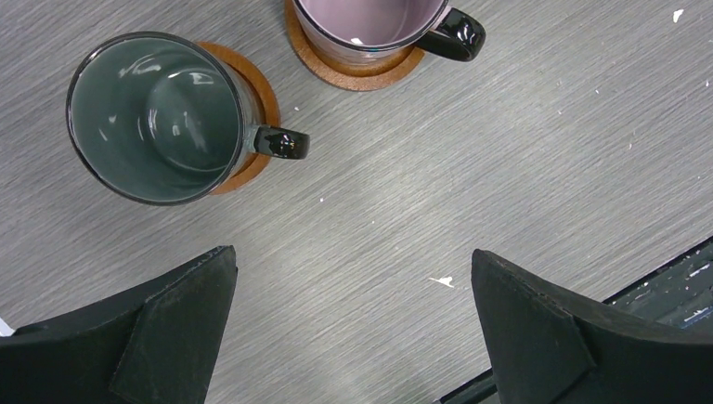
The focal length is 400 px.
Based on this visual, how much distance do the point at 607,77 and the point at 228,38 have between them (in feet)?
0.974

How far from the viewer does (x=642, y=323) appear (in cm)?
7.8

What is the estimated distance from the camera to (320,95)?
12.04 inches

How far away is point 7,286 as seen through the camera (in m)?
0.316

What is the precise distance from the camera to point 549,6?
0.305 meters

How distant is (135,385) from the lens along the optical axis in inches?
3.25

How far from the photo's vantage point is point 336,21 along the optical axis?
0.284 metres

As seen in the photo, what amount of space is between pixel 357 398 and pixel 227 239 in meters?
0.187

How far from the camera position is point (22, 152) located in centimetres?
29.7

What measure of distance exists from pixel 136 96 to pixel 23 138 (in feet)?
0.363

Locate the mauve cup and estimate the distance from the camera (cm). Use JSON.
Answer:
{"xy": [369, 5], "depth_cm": 28.5}

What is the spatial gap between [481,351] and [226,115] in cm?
29.6

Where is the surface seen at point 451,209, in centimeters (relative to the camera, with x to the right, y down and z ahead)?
(7.9, 0.6, 33.2)

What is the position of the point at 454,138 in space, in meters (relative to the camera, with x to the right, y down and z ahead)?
(0.078, -0.050, 0.321)

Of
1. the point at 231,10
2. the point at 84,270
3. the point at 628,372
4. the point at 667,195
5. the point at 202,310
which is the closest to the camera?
the point at 628,372

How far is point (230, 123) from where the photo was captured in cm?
28.9

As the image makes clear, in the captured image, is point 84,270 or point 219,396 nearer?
point 84,270

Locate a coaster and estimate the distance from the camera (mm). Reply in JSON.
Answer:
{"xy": [268, 98], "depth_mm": 297}

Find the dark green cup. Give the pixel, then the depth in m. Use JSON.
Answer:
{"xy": [156, 116], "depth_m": 0.283}

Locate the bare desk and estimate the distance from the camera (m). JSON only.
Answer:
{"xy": [486, 148], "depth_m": 0.324}
